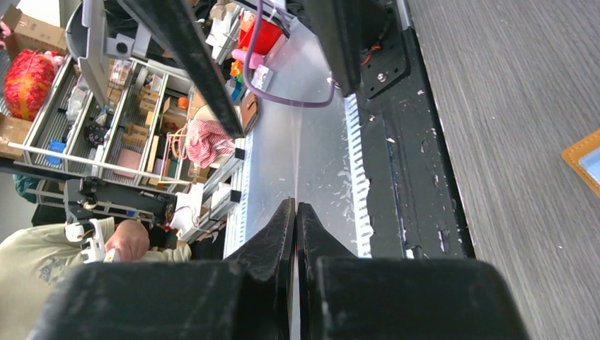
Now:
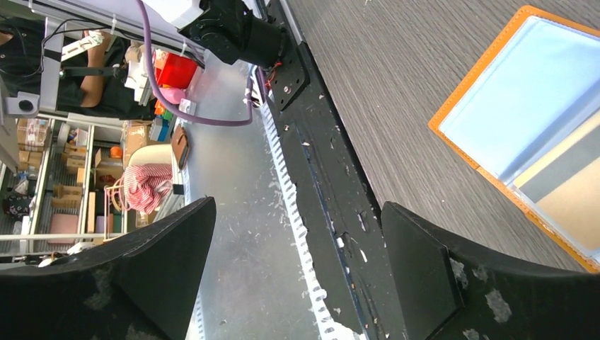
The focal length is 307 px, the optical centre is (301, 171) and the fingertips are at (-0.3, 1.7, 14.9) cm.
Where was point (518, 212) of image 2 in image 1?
out of view
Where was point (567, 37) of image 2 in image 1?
out of view
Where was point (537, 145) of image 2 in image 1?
out of view
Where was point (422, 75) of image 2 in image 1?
[567, 92]
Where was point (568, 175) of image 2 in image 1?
out of view
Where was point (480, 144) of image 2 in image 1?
out of view
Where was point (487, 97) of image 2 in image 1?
out of view
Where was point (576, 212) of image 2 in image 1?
out of view
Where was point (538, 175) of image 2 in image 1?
out of view
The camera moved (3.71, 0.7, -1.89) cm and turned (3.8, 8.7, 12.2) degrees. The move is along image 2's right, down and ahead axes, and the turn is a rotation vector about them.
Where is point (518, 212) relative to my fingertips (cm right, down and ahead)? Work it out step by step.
In image 1: out of view, so can't triangulate
Depth by eye ≈ 20.4 cm
Right of the camera ≈ 14.6 cm
Down from the camera ≈ 2.8 cm
From the fingertips = (right, down, depth) - fingertips = (14.6, 2.8, 20.4) - (-0.3, 1.7, 14.9) = (14.9, 1.1, 5.5) cm
Would the fingertips close on that exact spot? no
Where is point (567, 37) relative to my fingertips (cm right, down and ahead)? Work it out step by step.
In image 1: out of view, so can't triangulate
Depth by eye ≈ 18.6 cm
Right of the camera ≈ 16.3 cm
Down from the camera ≈ -8.2 cm
From the fingertips = (right, down, depth) - fingertips = (16.3, -8.2, 18.6) - (-0.3, 1.7, 14.9) = (16.6, -9.9, 3.7) cm
Would the fingertips close on that exact spot? no
